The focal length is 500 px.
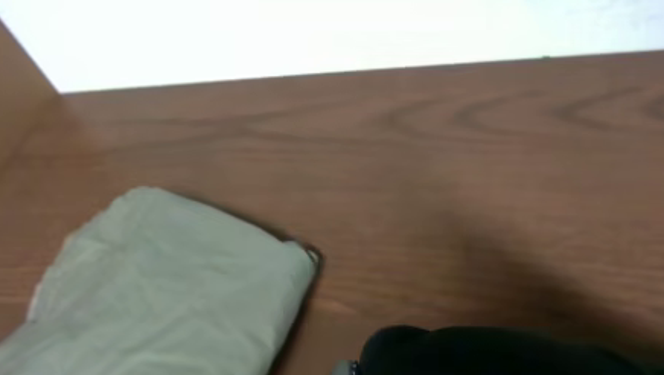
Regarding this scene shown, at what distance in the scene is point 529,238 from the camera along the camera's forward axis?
0.446m

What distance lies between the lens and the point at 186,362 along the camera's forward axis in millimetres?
361

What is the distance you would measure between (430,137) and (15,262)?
0.486 m

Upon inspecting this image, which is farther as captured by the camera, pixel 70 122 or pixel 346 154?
pixel 70 122

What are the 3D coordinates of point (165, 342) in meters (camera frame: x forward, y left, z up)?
(0.374, 0.125, -0.116)

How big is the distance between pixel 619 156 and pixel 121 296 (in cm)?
48.3

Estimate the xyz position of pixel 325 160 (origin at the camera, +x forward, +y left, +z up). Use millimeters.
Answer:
(568, 7, 30)

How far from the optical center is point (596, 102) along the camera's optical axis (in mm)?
537

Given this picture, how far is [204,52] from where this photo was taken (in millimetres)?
685

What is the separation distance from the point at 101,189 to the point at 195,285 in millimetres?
278

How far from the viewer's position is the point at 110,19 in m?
0.670

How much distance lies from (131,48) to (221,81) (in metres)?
0.127

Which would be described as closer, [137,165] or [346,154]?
[346,154]

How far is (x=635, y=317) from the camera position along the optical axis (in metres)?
0.379

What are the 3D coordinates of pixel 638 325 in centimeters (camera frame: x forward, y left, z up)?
(37.4, -24.5, -11.0)

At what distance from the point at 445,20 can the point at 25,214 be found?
1.835 ft

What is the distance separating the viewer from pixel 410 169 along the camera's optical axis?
53.2 cm

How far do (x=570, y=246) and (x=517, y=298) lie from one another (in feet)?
0.241

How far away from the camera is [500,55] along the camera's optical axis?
2.009 feet

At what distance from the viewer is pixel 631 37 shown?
565 mm

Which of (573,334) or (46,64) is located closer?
(573,334)

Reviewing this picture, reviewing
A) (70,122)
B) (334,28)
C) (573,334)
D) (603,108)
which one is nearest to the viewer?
(573,334)

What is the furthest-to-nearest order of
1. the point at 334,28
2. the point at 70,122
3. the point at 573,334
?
the point at 70,122 > the point at 334,28 > the point at 573,334
